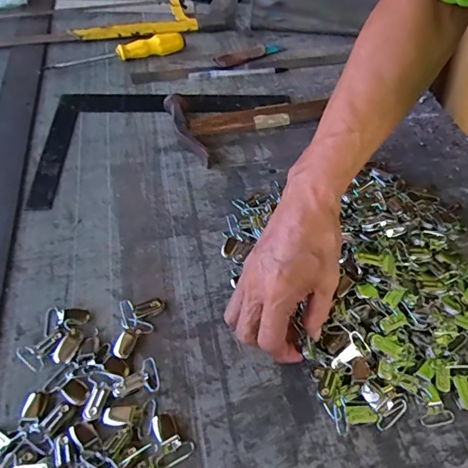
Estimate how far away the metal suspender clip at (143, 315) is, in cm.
38.5
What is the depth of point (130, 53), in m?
0.640
